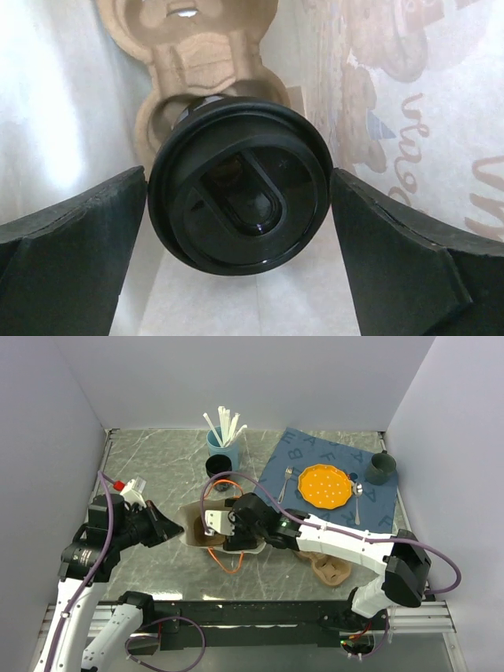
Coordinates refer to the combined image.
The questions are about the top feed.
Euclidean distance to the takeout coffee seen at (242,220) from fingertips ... 0.7 inches
